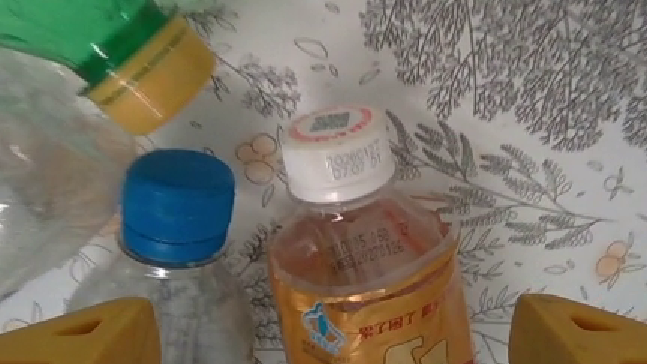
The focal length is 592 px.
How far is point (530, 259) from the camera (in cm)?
22.5
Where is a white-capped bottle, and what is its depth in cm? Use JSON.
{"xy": [361, 306], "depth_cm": 15.2}
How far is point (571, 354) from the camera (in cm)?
7.2
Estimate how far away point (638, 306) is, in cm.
24.1
